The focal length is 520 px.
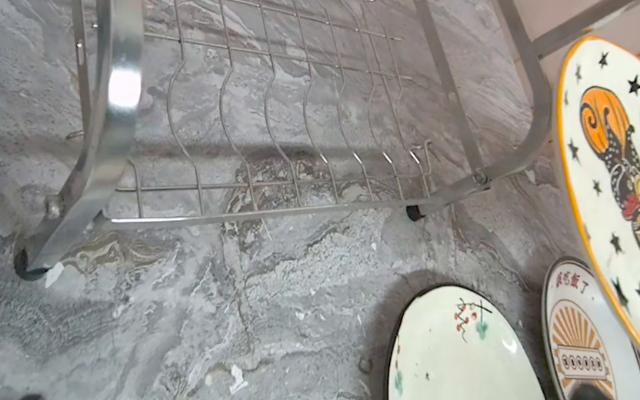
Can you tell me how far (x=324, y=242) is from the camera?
387mm

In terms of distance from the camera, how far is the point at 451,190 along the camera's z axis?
1.382 ft

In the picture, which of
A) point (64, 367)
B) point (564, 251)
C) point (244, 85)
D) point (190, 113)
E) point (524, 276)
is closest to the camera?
point (64, 367)

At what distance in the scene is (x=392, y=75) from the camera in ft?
1.647

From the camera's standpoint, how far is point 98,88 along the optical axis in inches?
6.15

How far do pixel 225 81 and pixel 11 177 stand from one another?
0.488 ft

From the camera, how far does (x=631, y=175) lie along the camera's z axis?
0.349 m

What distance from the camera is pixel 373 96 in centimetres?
47.3

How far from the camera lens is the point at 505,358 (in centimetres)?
46.7

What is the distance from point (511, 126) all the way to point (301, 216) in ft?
1.227

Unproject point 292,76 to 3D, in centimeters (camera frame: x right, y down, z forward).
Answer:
(-2.3, -9.5, 41.1)

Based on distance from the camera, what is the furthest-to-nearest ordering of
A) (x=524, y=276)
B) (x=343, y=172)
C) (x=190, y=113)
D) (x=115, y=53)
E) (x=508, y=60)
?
(x=508, y=60), (x=524, y=276), (x=343, y=172), (x=190, y=113), (x=115, y=53)

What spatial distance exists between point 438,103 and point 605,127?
0.708 ft

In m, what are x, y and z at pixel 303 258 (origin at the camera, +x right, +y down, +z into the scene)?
(-0.012, 0.036, 0.370)

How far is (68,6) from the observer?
302 mm

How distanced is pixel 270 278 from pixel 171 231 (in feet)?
0.240

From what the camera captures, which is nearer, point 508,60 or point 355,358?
point 355,358

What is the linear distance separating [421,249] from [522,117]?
309 mm

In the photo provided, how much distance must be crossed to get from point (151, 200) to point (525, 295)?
15.45 inches

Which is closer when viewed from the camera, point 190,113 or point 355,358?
point 190,113

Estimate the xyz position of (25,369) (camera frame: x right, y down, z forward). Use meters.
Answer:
(-0.135, 0.071, 0.248)

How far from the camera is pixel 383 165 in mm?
455

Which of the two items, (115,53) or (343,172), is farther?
(343,172)
